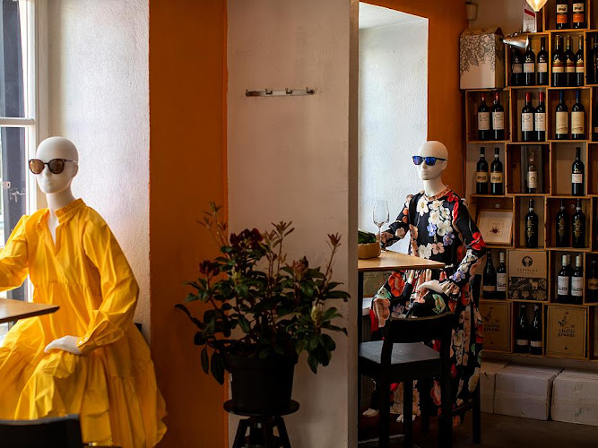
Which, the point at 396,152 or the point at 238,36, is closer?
the point at 238,36

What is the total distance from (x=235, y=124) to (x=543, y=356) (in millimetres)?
2935

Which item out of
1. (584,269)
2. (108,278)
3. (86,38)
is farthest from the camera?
(584,269)

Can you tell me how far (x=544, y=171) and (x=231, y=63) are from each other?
2.73m

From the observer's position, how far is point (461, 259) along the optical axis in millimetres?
4538

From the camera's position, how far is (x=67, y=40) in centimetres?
353

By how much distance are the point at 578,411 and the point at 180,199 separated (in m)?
2.98

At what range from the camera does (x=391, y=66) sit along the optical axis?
5.49 m

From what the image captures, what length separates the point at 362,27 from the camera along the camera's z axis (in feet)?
18.2

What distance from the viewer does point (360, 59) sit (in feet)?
18.4

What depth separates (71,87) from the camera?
3.54 meters

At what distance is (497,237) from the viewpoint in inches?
222

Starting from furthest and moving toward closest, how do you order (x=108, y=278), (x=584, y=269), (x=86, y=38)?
1. (x=584, y=269)
2. (x=86, y=38)
3. (x=108, y=278)

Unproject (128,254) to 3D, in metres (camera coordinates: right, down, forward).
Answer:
(-0.70, 0.12, 3.40)

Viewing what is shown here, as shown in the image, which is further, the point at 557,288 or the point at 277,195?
the point at 557,288

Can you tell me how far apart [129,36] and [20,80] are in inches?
21.5

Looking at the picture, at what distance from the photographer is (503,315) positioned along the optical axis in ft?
18.4

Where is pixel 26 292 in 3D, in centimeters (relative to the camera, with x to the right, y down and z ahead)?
(-118, 30, 358)

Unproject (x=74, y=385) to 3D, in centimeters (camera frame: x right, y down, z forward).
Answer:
(-77, 55, 283)

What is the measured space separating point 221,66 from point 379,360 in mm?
1476

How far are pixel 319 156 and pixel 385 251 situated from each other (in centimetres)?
105

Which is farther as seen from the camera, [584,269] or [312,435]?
[584,269]

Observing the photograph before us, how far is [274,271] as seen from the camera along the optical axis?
3718 mm
